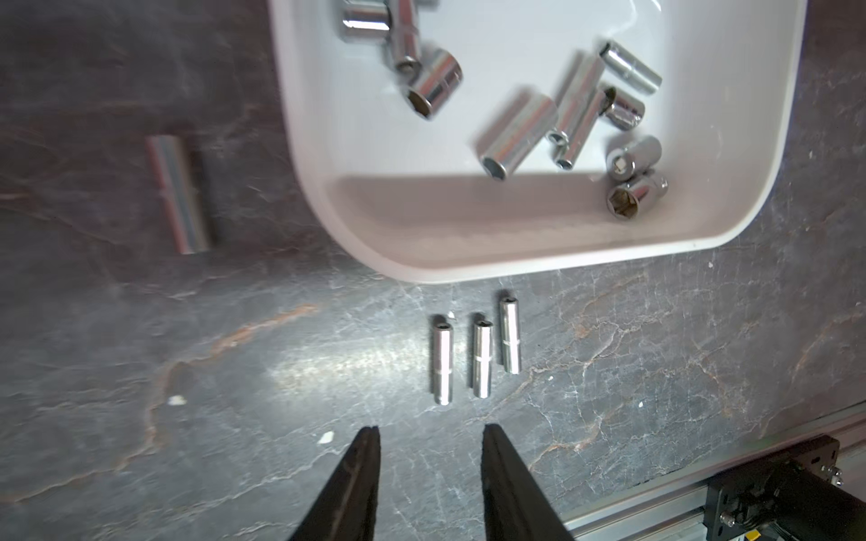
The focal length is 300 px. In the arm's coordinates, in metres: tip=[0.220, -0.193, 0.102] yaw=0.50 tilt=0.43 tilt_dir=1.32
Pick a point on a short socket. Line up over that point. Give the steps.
Short socket: pixel (636, 196)
Spot straight below the gripper: (384, 333)
Offset right in the image ≈ 0.160 m
Offset up in the image ≈ 0.077 m
Image right, in the arm's axes = (cos(yaw), sin(yaw)) = (cos(0.50), sin(0.50)) = (0.878, 0.479)
Image up, in the arm's axes = (-sin(yaw), cos(yaw)) = (-0.479, 0.878)
Move = offset right × image right + offset up × image up = 0.160 × (0.878, 0.479) + 0.077 × (-0.479, 0.878) = (0.104, 0.144) m
Target = tip + move = (0.220, -0.193) + (0.104, 0.144) = (0.324, -0.049) m
Length of the move = √(0.104² + 0.144²) = 0.178 m
Lined up to begin with (within 0.02 m)? 0.178 ≥ 0.02, so no
